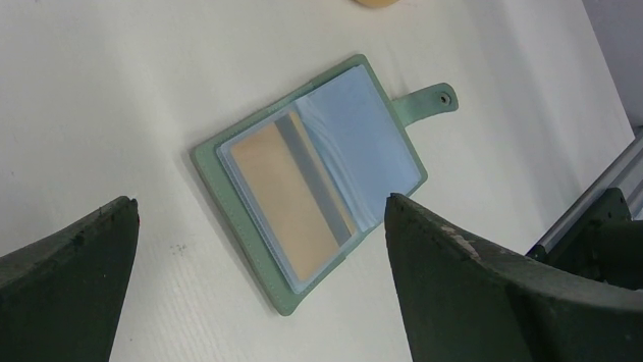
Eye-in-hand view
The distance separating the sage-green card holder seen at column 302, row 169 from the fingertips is 4.5 inches.
